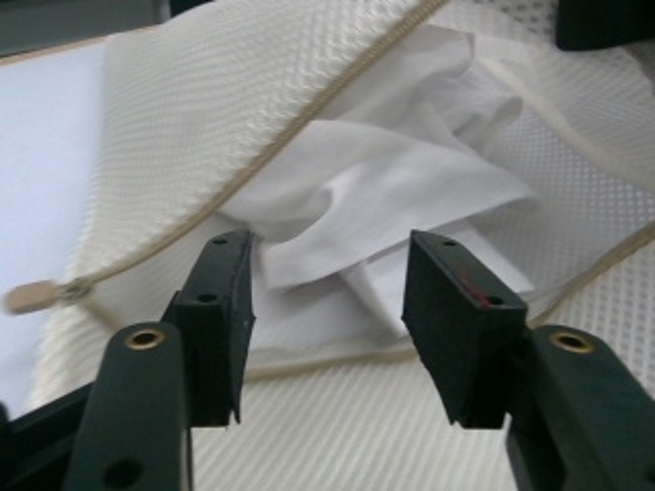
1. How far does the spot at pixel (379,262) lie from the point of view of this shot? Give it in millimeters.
182 mm from the camera.
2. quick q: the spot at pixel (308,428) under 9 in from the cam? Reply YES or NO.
YES
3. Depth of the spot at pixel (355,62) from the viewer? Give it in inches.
Its depth is about 5.0 in.
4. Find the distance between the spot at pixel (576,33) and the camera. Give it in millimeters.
Its depth is about 122 mm.
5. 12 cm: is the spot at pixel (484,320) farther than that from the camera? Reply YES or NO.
NO
